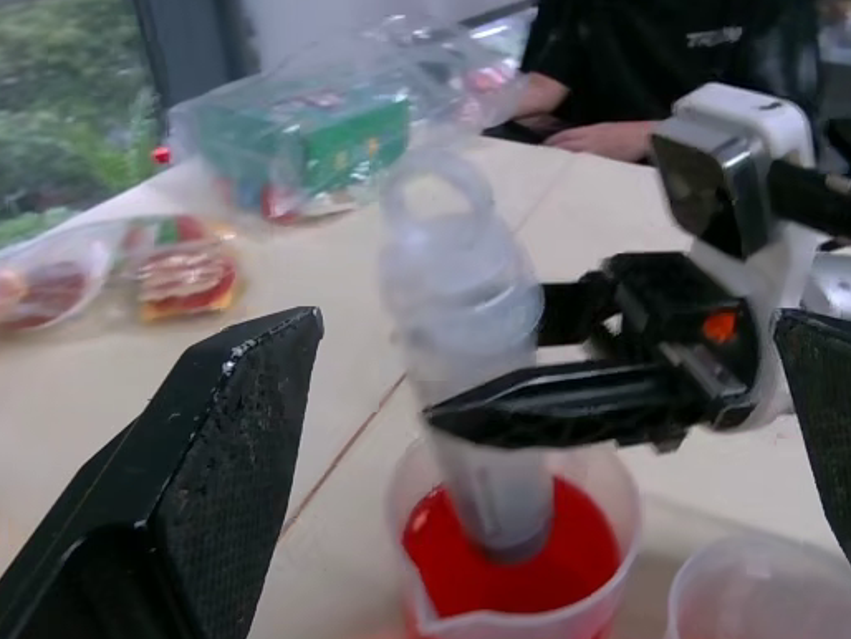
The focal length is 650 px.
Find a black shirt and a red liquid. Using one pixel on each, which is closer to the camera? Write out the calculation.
Black shirt: pixel (668, 14), depth ≈ 102.9 cm
Red liquid: pixel (504, 575), depth ≈ 24.0 cm
Depths: 24.0 < 102.9
Answer: red liquid
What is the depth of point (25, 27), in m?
0.87
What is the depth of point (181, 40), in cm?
95.6
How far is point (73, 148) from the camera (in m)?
0.96
